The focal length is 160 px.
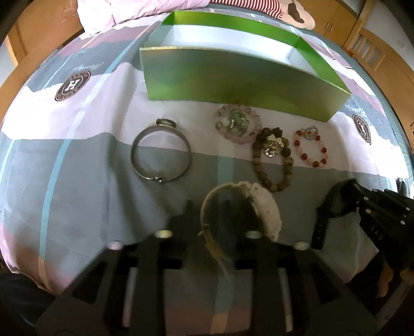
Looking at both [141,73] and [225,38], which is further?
[225,38]

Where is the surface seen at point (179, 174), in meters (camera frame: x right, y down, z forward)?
(-0.025, 0.009, 0.144)

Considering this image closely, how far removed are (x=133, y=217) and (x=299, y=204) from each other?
16.3cm

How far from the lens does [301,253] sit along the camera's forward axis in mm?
59

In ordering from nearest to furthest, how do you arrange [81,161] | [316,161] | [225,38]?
[81,161], [316,161], [225,38]

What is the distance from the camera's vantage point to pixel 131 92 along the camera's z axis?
0.583 feet

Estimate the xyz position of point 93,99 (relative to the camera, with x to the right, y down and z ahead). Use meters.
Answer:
(-0.163, -0.093, 0.170)

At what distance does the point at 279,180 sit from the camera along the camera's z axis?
0.153 metres

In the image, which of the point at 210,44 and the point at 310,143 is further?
the point at 210,44

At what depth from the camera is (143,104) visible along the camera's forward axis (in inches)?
6.78

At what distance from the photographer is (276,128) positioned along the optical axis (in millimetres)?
169

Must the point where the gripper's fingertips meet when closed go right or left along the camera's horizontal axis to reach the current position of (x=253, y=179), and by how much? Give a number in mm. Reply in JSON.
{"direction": "right", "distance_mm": 46}

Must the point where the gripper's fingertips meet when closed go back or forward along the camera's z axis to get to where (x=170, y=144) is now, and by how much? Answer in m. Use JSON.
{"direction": "forward", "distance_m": 0.024}

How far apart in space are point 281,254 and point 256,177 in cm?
9.3

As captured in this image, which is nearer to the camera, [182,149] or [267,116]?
[182,149]

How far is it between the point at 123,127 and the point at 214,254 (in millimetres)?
155

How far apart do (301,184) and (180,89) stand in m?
0.172

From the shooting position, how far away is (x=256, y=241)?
7.1cm

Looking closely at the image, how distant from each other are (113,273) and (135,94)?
197 millimetres

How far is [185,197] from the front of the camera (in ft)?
0.443

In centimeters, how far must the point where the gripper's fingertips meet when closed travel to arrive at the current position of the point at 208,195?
0.9

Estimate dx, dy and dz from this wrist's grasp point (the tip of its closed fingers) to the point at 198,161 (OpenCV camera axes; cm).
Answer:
(-0.7, -3.7, 2.1)

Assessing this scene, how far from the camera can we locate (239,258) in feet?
0.218

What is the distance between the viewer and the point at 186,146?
0.156 metres

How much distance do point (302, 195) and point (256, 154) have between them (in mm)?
70

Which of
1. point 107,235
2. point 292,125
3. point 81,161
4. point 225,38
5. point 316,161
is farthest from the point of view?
point 225,38

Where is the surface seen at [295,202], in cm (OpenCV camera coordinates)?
(9.2, 4.0, 14.4)
